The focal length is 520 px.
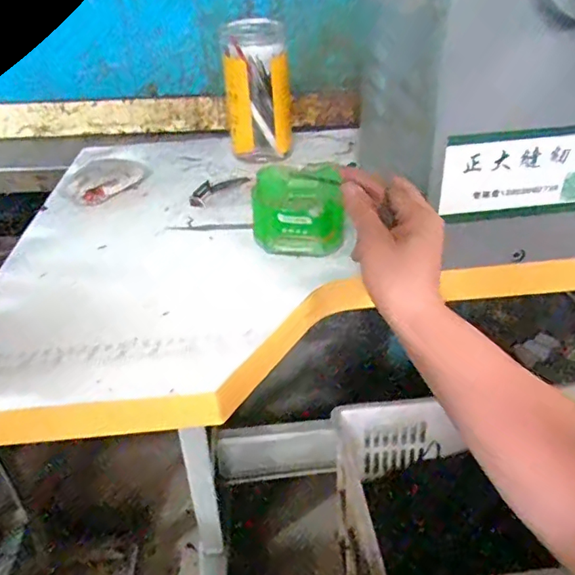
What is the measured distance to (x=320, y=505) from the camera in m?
0.971

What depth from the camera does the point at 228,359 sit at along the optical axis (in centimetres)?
40.0

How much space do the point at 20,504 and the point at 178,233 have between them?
682 mm

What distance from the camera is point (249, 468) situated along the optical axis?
3.199 feet

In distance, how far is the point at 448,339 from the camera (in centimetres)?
39.3

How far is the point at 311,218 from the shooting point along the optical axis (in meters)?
0.475

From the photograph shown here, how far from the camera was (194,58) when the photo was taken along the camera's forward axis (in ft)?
2.988

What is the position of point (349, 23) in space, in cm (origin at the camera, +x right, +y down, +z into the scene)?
(9.8, -41.7, 82.2)

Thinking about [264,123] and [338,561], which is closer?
[264,123]

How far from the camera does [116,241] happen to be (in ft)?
1.827

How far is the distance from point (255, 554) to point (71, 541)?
1.095 feet

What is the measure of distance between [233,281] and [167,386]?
0.159 metres

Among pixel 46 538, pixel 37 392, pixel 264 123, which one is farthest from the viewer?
pixel 46 538

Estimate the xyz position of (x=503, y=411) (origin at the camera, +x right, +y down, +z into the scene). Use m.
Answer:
(0.161, 0.092, 0.389)

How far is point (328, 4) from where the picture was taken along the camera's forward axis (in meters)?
0.858

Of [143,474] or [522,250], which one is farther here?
[143,474]

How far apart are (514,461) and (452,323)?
11.0 centimetres

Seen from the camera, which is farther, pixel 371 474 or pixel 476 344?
pixel 371 474

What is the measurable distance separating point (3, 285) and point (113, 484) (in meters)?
0.695

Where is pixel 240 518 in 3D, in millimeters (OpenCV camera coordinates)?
(-86, 425, 961)

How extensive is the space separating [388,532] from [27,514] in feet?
2.155

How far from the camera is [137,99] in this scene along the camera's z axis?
956 millimetres

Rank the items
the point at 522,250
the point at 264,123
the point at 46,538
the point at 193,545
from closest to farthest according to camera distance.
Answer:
the point at 522,250, the point at 264,123, the point at 46,538, the point at 193,545
